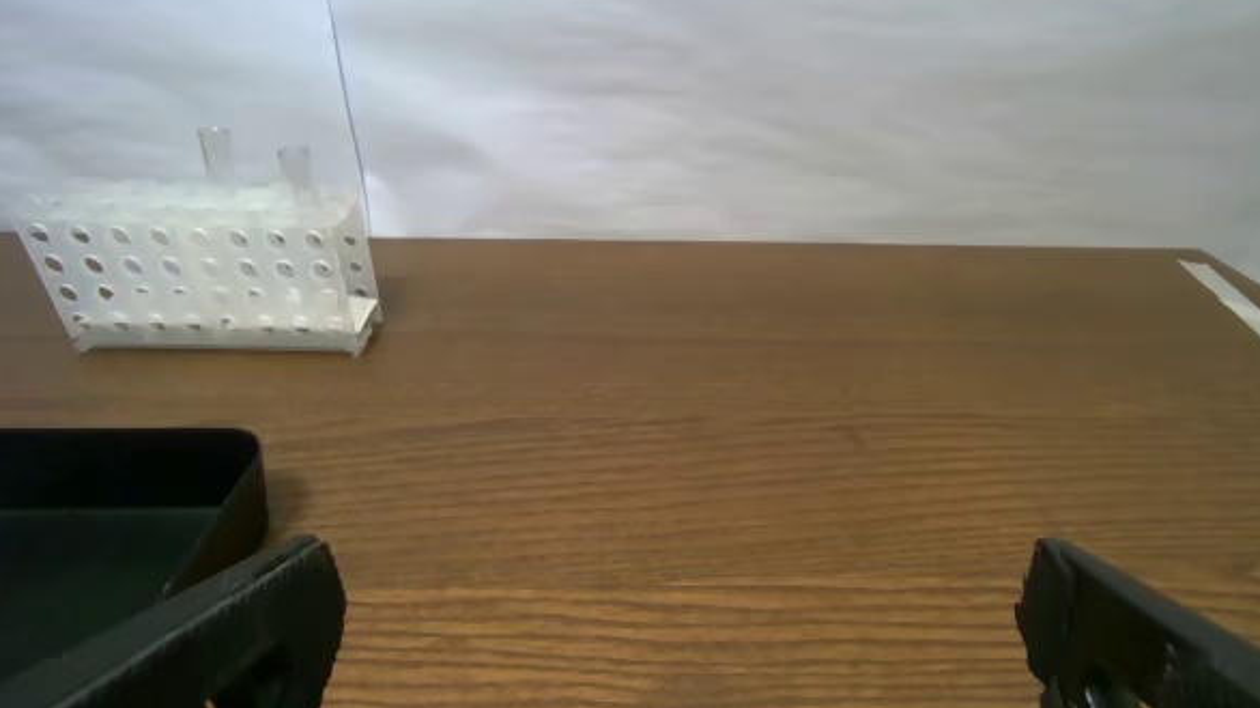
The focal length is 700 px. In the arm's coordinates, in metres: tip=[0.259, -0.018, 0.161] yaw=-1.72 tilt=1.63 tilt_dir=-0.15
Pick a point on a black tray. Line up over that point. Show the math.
Black tray: at (130, 506)
Where the gripper would land: below the image
Offset right in the image ~ -0.260 m
Offset up in the image ~ 0.156 m
Image right, in the arm's axes = (cos(yaw), sin(yaw)) = (cos(-1.72), sin(-1.72)) = (-0.149, -0.989)
Image up, in the arm's axes = (-sin(yaw), cos(yaw)) = (0.989, -0.149)
Move = offset right * image right + offset up * image up = -0.260 * (-0.149, -0.989) + 0.156 * (0.989, -0.149) = (0.193, 0.234) m
Target = tip + move = (0.259, -0.018) + (0.193, 0.234) = (0.452, 0.216) m
Length of the move = sqrt(0.193**2 + 0.234**2) = 0.303 m
Lined up to begin with (within 0.02 m)? 0.303 >= 0.02, so no
